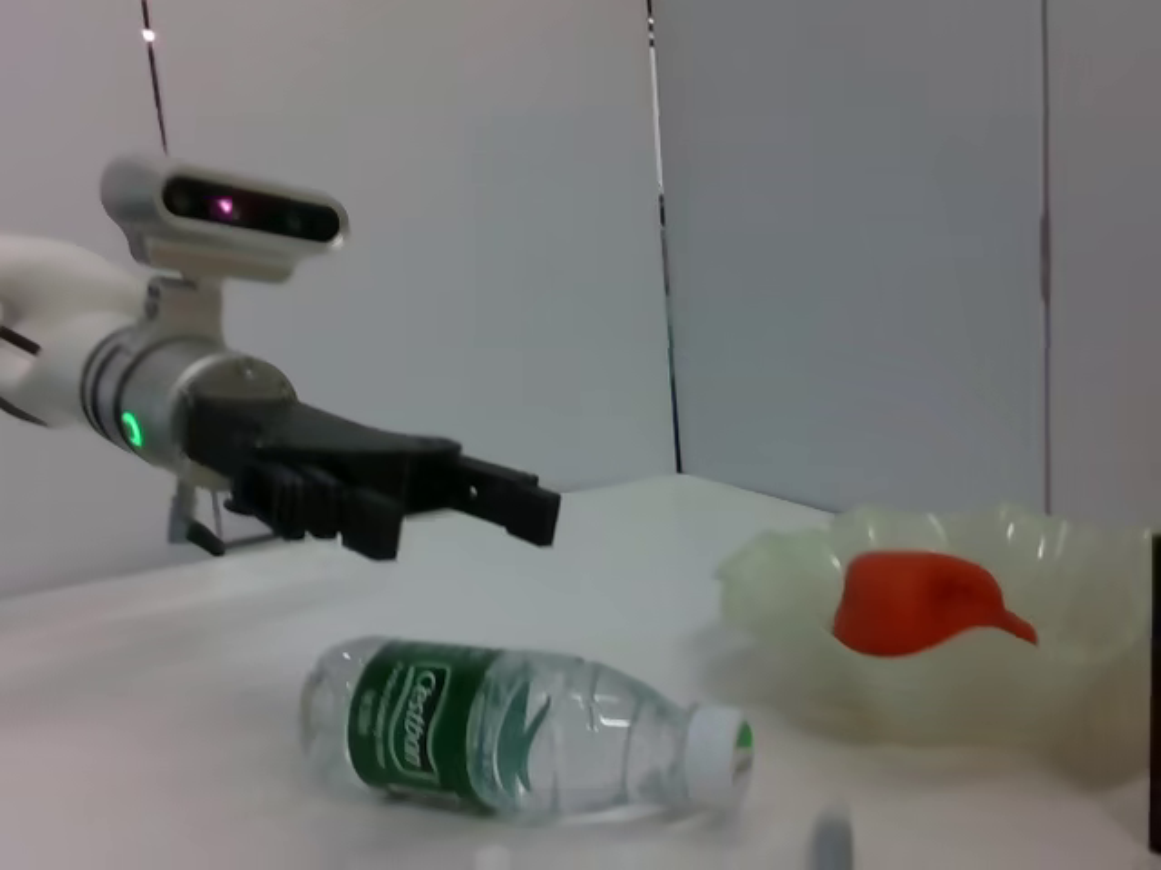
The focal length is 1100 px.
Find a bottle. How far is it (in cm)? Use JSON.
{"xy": [537, 734], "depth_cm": 39.6}
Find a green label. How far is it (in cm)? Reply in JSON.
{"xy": [418, 689], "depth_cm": 41.7}
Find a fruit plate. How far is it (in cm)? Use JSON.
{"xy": [1065, 698], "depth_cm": 41.4}
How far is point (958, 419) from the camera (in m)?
0.714
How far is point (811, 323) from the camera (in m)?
0.828
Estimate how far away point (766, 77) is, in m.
0.830
